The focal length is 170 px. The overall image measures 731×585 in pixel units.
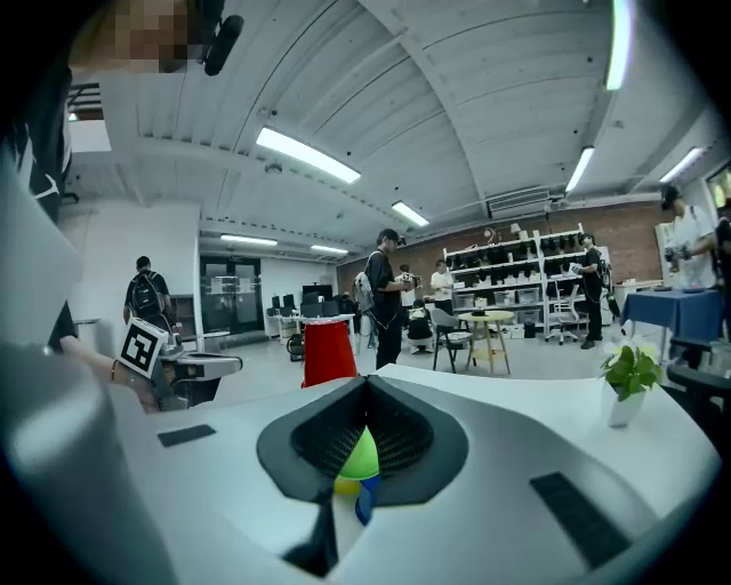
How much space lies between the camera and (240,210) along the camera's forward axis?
265.7 cm

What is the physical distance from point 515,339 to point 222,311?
22.820 feet

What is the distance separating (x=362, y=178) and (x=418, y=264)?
117.39 inches

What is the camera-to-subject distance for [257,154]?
62.59 inches

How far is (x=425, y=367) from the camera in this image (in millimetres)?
2203

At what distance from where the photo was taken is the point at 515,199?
2.61 meters

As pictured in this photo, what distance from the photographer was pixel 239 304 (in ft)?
14.60

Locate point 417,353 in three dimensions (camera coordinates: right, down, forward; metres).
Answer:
(0.861, 1.037, 2.756)

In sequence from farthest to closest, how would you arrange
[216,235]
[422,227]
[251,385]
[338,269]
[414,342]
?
[338,269] > [422,227] > [216,235] > [414,342] > [251,385]

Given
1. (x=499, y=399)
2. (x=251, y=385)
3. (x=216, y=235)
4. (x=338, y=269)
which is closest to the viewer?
(x=499, y=399)

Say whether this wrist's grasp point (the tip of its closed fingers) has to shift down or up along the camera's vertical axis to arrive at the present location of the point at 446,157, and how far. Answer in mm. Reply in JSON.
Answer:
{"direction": "up", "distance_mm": 1979}

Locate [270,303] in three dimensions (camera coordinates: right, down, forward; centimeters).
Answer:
(-296.1, 35.0, 492.8)

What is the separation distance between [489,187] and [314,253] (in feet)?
16.21

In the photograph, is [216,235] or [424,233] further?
[424,233]

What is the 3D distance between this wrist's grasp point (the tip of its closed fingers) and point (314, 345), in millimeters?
88

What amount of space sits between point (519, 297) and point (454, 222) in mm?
2444

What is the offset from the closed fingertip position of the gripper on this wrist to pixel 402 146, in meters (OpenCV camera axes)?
(0.473, -1.918, 1.707)

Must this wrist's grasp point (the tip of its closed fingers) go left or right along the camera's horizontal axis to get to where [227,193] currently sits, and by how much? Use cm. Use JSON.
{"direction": "left", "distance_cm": 220.3}

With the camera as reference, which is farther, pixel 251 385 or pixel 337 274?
pixel 337 274

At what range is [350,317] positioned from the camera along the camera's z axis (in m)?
3.04

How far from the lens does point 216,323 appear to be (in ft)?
12.86

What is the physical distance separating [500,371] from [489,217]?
11.659 ft

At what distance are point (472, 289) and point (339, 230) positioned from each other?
3.49m

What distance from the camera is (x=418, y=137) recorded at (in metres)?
1.65

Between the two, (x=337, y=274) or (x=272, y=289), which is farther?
(x=337, y=274)

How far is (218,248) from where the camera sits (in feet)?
11.72

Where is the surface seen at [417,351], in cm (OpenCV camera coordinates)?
(84.2, 97.7, 270.1)
